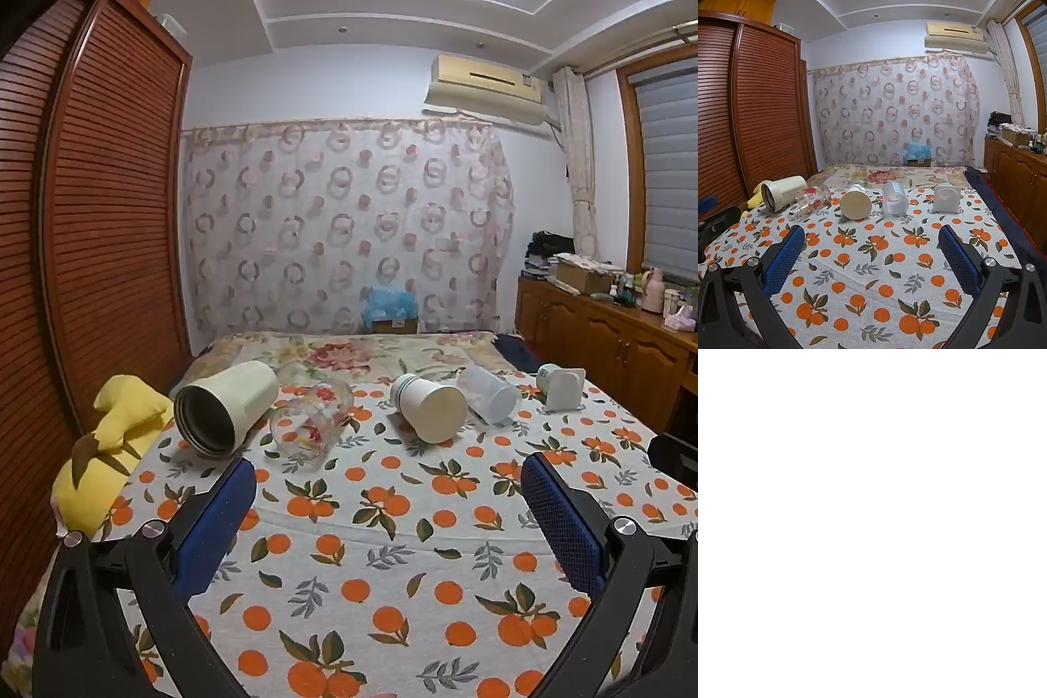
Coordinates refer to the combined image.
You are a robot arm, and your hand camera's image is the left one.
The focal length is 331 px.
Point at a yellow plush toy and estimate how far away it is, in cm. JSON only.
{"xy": [111, 451], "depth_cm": 41.1}
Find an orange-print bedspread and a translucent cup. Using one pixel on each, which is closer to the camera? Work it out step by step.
Orange-print bedspread: at (390, 564), depth ≈ 22.5 cm
Translucent cup: at (487, 395), depth ≈ 39.7 cm
Comparison: 22.5 < 39.7
Closer to the camera: orange-print bedspread
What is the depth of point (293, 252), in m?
2.06
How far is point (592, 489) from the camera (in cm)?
28.6
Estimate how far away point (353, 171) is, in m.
1.92
